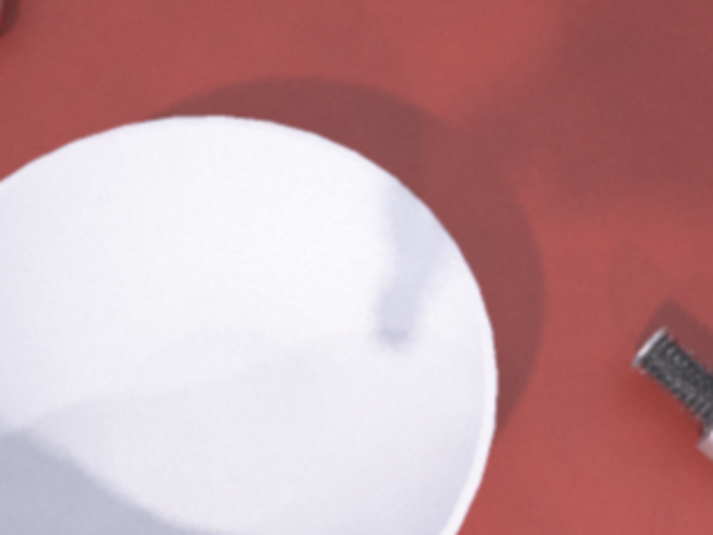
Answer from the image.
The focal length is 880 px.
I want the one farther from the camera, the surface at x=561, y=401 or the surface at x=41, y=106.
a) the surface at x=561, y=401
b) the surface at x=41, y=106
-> b
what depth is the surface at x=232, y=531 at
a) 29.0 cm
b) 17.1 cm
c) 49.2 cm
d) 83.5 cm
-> a
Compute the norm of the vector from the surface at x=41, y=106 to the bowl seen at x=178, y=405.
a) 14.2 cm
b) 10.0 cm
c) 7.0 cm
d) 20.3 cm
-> a
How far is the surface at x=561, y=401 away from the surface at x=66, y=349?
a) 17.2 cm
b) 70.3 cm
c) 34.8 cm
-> a
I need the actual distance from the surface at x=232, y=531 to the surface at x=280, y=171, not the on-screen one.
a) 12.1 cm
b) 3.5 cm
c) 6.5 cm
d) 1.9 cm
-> a
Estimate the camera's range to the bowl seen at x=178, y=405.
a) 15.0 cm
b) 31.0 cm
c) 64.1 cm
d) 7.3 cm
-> b
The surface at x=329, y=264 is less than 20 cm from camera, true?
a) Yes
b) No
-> b
